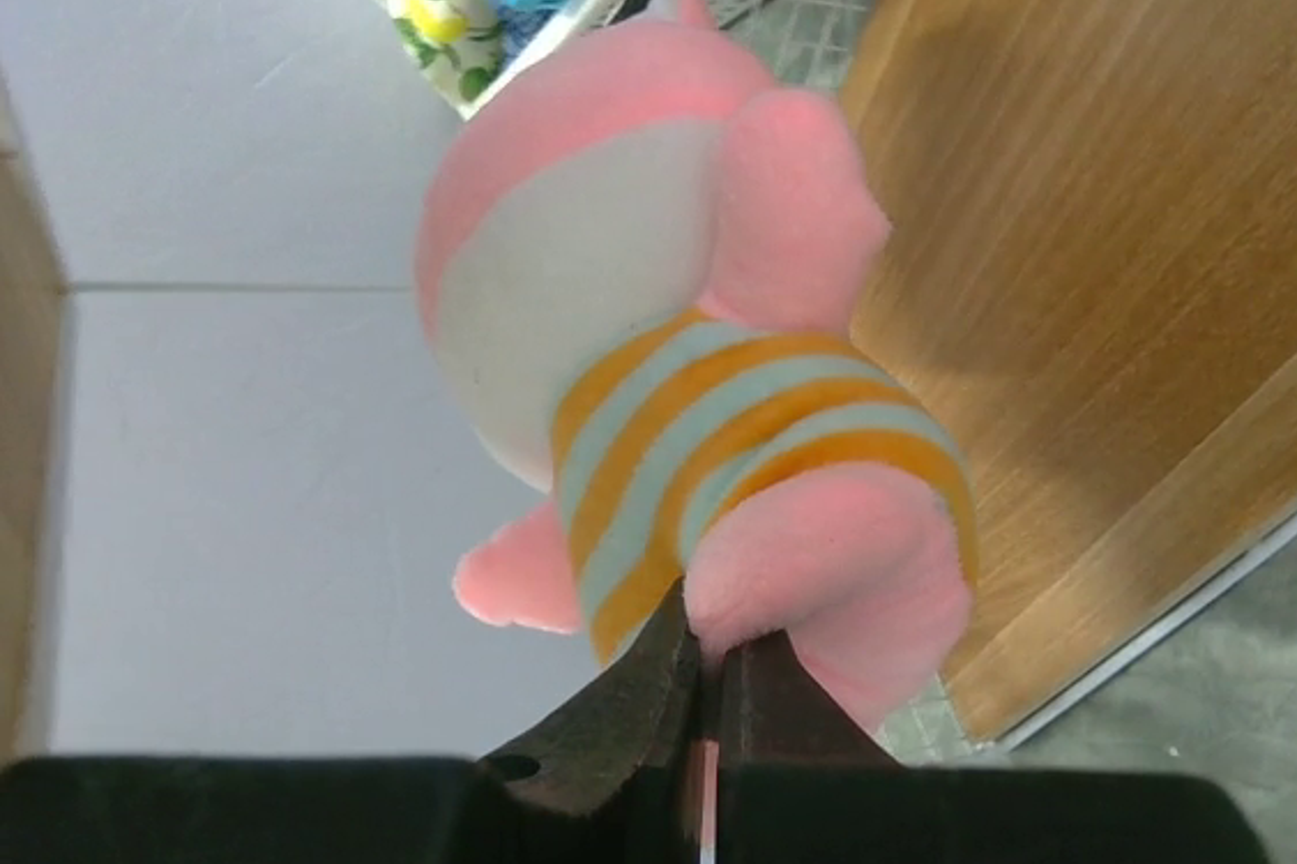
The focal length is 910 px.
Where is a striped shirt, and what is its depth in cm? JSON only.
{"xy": [703, 411], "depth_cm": 14.4}
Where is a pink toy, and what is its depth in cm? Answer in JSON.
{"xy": [648, 208], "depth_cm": 16.1}
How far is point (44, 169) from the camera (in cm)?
43.5
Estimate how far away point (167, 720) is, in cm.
49.0
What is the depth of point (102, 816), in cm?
3.3
